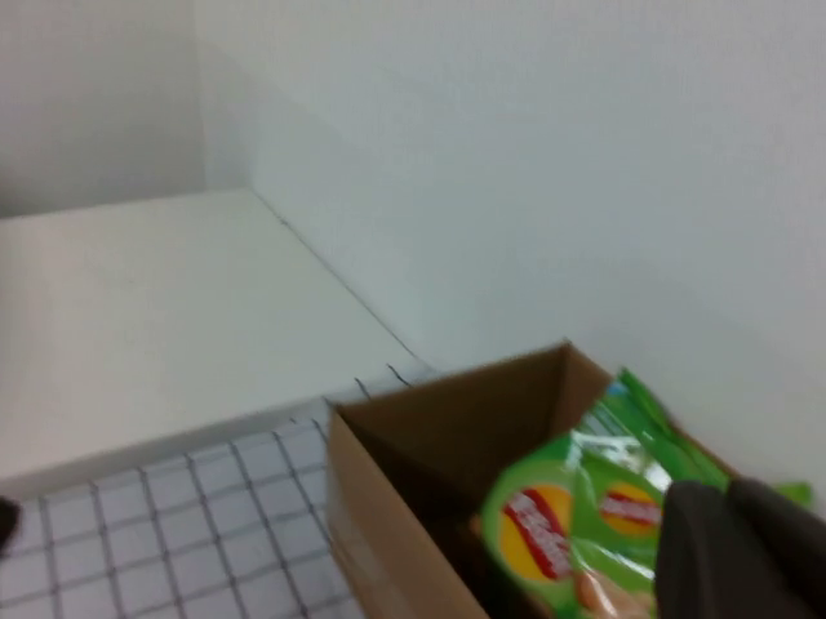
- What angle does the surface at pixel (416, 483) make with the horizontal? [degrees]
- Approximately 89 deg.
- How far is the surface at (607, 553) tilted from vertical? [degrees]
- Approximately 57 deg.
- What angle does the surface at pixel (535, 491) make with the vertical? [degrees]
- Approximately 47 deg.
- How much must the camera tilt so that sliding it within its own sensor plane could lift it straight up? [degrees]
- Approximately 28 deg.
